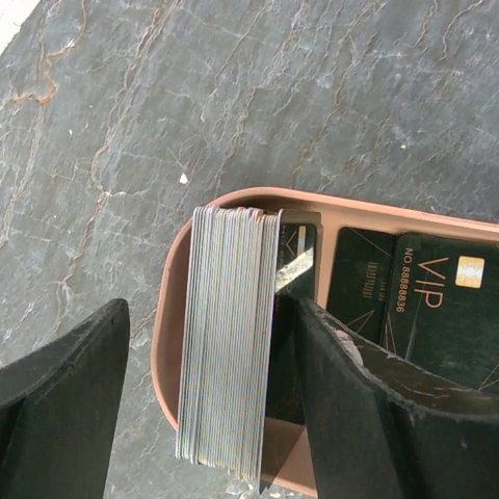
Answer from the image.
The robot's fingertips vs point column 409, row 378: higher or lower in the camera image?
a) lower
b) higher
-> b)
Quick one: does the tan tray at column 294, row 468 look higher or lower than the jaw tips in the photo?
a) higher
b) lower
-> b)
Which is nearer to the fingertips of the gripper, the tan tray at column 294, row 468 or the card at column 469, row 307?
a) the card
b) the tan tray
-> b)
